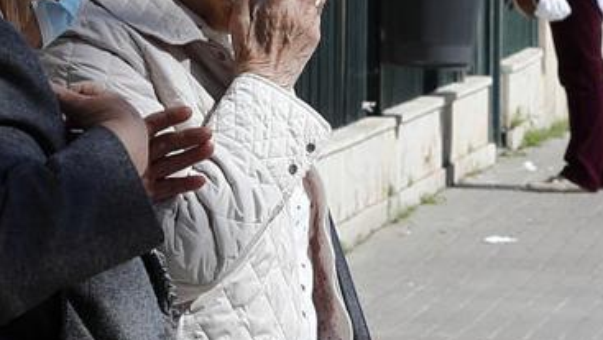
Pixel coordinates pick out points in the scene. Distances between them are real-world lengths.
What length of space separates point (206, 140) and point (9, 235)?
1.53 feet

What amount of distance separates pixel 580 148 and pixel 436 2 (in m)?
0.93

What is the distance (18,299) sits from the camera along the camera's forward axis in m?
2.86

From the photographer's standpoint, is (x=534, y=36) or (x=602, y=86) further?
(x=534, y=36)

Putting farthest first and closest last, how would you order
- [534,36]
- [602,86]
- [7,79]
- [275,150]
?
[534,36] > [602,86] > [275,150] > [7,79]

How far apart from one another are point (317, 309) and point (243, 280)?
0.33 metres

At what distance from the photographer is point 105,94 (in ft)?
10.5

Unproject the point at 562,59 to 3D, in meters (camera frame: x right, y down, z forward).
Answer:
(1.14, -0.48, 11.98)

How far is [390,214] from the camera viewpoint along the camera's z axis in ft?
37.1

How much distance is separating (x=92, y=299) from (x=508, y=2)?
408 inches

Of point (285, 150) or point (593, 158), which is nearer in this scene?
point (285, 150)

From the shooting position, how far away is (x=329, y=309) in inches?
151

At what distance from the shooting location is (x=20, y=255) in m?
2.85

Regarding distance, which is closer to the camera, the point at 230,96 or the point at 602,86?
the point at 230,96

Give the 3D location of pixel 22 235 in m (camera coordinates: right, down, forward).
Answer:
(-0.29, 0.07, 2.85)

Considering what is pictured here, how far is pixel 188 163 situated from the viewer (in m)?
3.25

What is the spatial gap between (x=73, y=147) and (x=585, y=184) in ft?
30.4

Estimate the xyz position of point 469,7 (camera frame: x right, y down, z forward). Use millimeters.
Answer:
(726, -705, 11932)

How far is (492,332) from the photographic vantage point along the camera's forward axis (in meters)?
8.86

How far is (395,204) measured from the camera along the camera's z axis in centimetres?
1140

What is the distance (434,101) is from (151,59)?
8742 mm

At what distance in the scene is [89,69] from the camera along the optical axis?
3522mm

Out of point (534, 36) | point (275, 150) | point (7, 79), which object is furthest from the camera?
point (534, 36)
